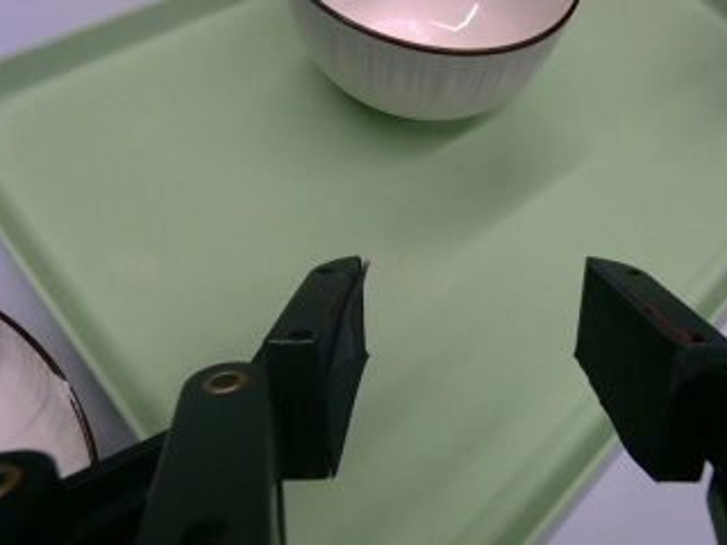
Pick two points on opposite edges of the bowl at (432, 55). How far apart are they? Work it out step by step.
Real span ≈ 8.6 cm
Edge pixels: (314, 60), (544, 60)
Span in the image = 544 − 314 = 230 px
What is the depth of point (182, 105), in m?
0.213
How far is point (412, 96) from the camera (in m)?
0.180
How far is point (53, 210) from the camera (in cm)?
18.5
